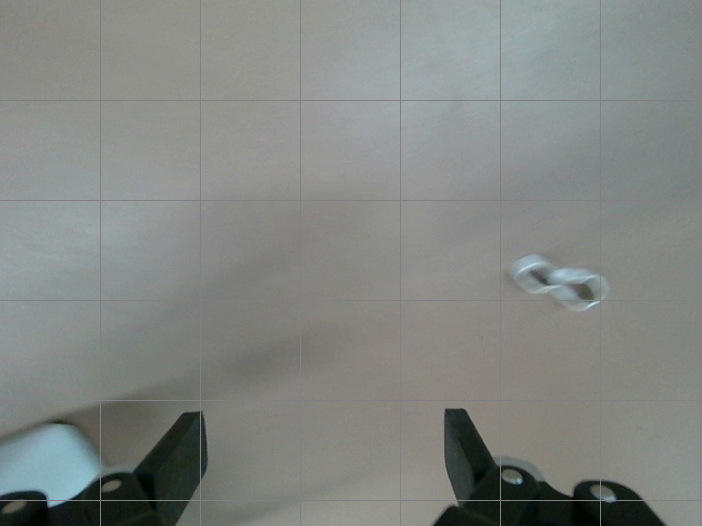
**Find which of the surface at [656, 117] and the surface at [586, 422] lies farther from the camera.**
surface at [586, 422]

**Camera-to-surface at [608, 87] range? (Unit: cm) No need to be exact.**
31

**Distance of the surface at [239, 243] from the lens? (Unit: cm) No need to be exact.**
33

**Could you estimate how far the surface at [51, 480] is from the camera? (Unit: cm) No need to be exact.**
32

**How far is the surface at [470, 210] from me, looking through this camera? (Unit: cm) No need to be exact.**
33

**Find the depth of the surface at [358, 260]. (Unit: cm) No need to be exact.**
34

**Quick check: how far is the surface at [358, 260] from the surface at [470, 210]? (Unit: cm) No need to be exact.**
9

